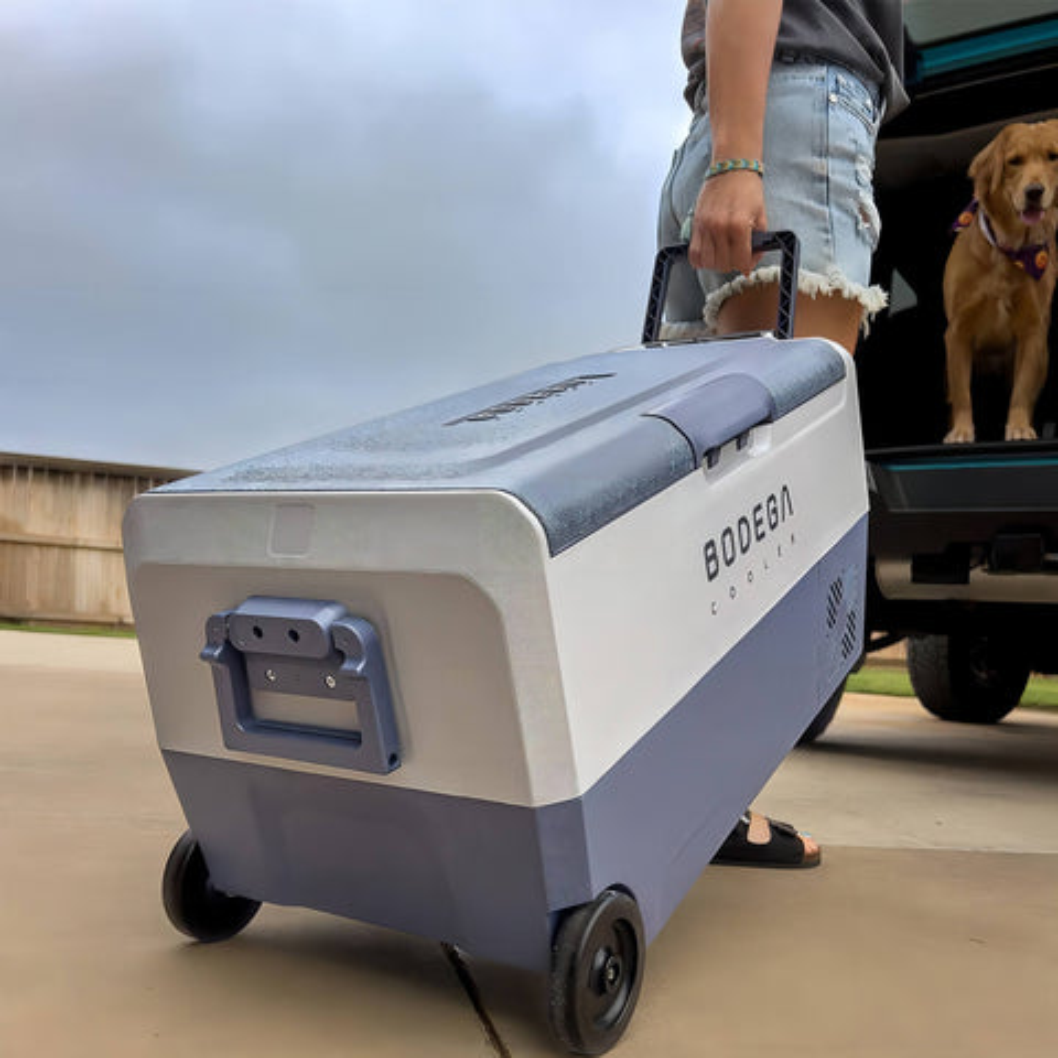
What distance is the white and gray cooler at 503,653 from the camera at? Roughly is fine.

1.5 m.

depth from camera for the denim shorts
Roughly is fine.

2.0 m.

does the camera sit more than 0.97 m from the black plastic handle grip at 759,247
Write 1 for yes and 0 for no.

1

How far into the scene is pixel 649,448, counting from the camera? Roughly is fine.

1.6 m.

Between the white and gray cooler at 503,653 and the denim shorts at 792,190, how far is it? Roughly is fine.

0.8 m.

Range to pixel 748,675? Roughly is fine.

1.7 m.

